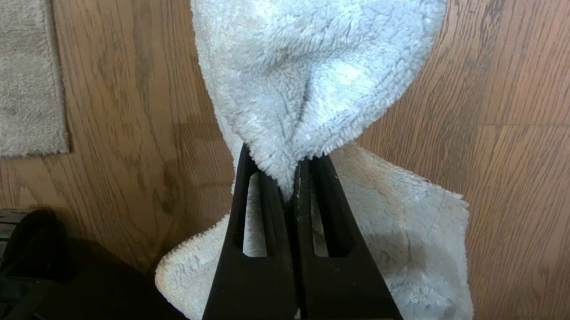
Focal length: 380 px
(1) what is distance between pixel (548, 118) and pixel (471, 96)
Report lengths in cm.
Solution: roughly 10.9cm
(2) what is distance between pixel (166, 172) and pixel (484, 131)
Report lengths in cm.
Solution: roughly 42.2cm
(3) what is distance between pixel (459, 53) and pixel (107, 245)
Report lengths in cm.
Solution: roughly 54.4cm
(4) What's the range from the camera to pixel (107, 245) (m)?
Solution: roughly 0.537m
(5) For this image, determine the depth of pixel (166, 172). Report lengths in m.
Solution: roughly 0.498m
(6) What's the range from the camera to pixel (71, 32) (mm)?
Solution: roughly 423mm
